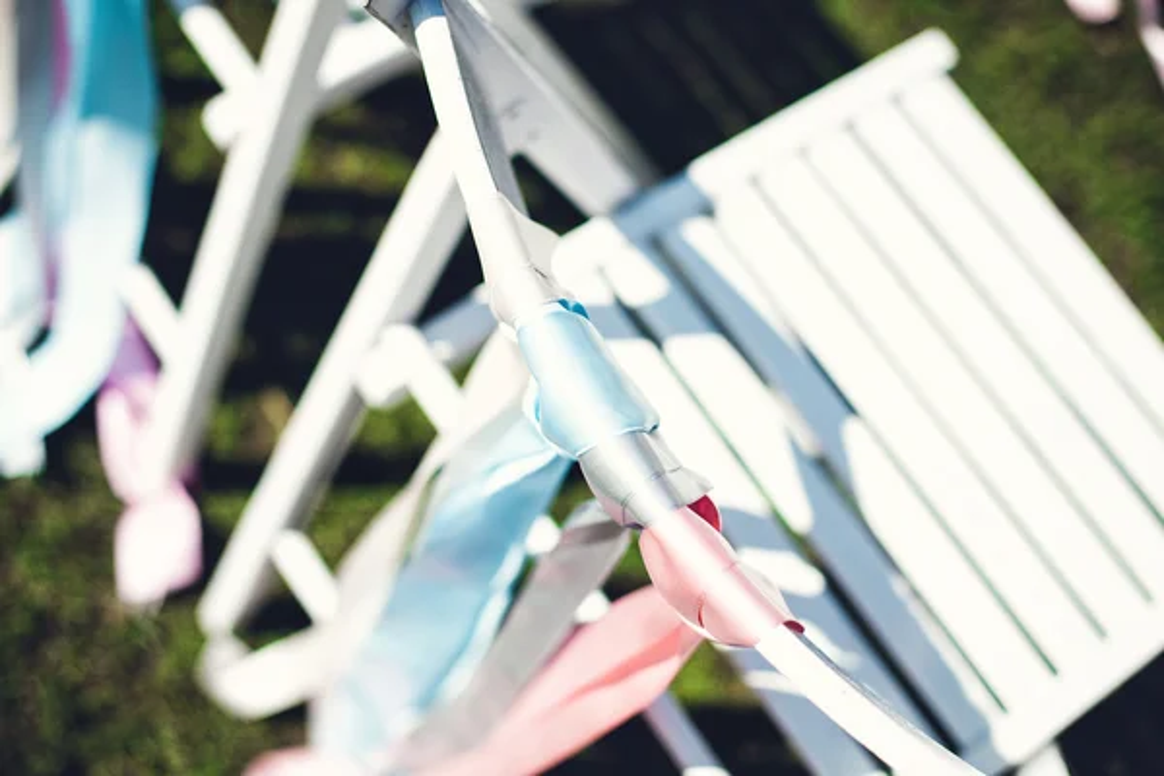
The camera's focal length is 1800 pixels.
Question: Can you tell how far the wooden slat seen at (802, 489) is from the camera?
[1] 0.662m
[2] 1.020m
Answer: 2

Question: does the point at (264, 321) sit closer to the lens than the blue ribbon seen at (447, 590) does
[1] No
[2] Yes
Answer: 1

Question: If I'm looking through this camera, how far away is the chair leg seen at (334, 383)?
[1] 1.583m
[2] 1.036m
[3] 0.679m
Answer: 2

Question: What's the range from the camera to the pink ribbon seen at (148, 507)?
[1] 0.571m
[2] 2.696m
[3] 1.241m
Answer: 3

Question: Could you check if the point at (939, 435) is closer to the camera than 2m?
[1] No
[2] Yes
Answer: 2

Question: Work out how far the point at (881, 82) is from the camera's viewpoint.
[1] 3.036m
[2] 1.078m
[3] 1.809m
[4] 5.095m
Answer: 2

